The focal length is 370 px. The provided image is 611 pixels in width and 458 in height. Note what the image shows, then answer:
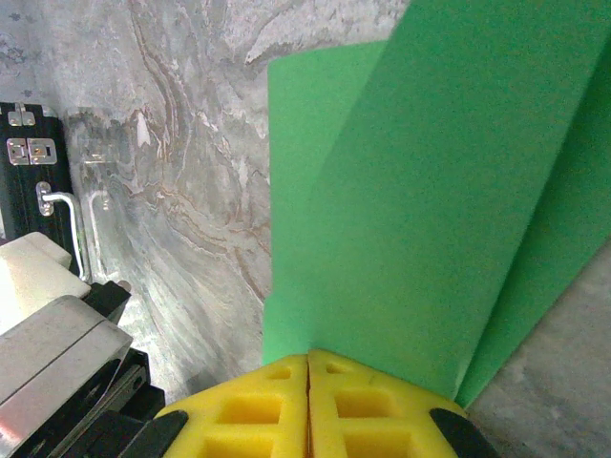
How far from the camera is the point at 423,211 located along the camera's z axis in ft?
0.20

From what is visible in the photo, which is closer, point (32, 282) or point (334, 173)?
point (334, 173)

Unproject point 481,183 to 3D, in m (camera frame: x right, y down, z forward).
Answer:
(0.026, -0.007, 0.055)

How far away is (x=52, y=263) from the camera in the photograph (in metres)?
0.12

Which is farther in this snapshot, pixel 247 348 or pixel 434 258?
pixel 247 348

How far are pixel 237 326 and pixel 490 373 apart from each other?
0.311 feet

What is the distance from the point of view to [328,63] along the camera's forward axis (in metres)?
0.07

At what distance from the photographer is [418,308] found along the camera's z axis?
0.07m

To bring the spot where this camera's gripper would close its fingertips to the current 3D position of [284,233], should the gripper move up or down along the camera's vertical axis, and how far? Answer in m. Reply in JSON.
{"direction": "up", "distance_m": 0.034}

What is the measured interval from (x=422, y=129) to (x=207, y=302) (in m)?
0.12

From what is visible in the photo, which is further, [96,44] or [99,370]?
[96,44]

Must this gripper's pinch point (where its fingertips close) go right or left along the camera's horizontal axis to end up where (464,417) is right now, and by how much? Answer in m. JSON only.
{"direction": "right", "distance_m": 0.025}

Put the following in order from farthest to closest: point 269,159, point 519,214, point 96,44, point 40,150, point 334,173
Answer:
point 40,150, point 96,44, point 269,159, point 334,173, point 519,214

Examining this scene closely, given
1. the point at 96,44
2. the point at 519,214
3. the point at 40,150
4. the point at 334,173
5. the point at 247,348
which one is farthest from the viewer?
the point at 40,150

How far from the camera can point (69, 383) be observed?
0.288 ft

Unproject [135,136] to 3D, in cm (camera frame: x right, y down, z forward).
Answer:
(-9.5, -5.1, 20.6)

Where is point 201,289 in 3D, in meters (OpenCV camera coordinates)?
(-0.045, 0.026, 0.159)

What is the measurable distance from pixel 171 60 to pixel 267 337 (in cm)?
11.8

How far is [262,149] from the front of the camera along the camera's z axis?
0.11 meters

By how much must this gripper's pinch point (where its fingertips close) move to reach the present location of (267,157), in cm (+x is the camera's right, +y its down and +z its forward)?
(-1.2, -5.6, 1.3)

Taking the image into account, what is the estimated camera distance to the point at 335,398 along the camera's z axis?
0.07 metres

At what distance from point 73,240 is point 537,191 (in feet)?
1.52

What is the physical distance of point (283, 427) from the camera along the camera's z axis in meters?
0.06

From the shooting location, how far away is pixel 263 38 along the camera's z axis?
100 millimetres

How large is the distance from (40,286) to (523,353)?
12.3 cm

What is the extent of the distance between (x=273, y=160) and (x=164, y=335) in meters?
0.16

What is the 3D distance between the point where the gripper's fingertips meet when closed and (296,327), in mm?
11
